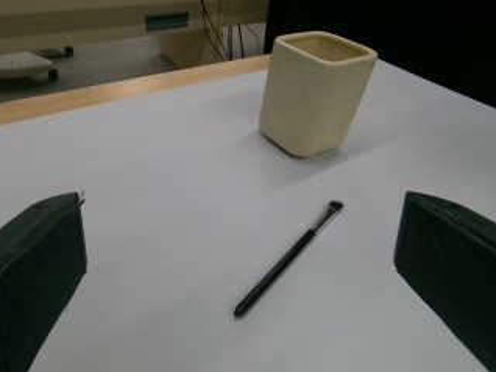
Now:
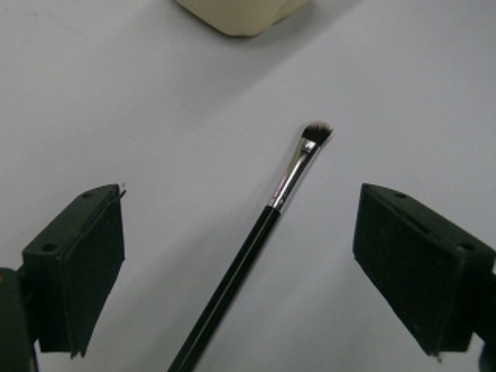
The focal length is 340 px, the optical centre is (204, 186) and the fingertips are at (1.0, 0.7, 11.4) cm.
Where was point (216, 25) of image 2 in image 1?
[285, 148]
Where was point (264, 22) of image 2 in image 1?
[312, 150]
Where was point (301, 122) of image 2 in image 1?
[328, 200]
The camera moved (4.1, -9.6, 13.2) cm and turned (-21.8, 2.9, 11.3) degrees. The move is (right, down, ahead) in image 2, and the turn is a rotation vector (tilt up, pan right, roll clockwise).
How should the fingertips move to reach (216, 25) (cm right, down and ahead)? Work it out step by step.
In image 1: (285, 148)
Lens distortion: small
Without the rotation = (285, 148) rotated by (21.8, -2.9, -11.3) degrees = (253, -10)
Parallax in x = 253 − 216 = 37 px
Pixels from centre = 253 − 204 = 49 px
Depth = (focal length × move right − pixels from centre × move ahead) ÷ parallax = (340 × 4.1 − 49 × 13.2) ÷ 37 = (1394 − 646.8) ÷ 37 = 747.2 ÷ 37 = 20.2 cm
Right of the camera = (x − centre x) × depth ÷ focal length = (216 − 204) × 20.2 ÷ 340 = 0.7 cm
Down from the camera = (y − centre y) × depth ÷ focal length = (25 − 186) × 20.2 ÷ 340 = -9.6 cm
Offset = (right, down, depth) − fingertips = (0.7, -9.6, 20.2) − (1.0, 0.7, 11.4) = (-0.3, -10.3, 8.8) cm
Between the fingers? no
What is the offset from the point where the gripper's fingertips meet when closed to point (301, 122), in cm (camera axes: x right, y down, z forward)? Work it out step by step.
In image 1: (328, 200)
Lens distortion: small
Without the rotation = (328, 200) rotated by (21.8, -2.9, -11.3) degrees = (304, 43)
Parallax in y = 43 − 122 = -79 px
Pixels from centre = 43 − 186 = -143 px
Depth = (focal length × move down − pixels from centre × move ahead) ÷ parallax = (340 × (-9.6) − (-143) × 13.2) ÷ (-79) = (-3264 − (-1887.6)) ÷ (-79) = -1376.4 ÷ (-79) = 17.4 cm
Right of the camera = (x − centre x) × depth ÷ focal length = (301 − 204) × 17.4 ÷ 340 = 5.0 cm
Down from the camera = (y − centre y) × depth ÷ focal length = (122 − 186) × 17.4 ÷ 340 = -3.3 cm
Offset = (right, down, depth) − fingertips = (5.0, -3.3, 17.4) − (1.0, 0.7, 11.4) = (4.0, -4.0, 6.0) cm
Between the fingers? no
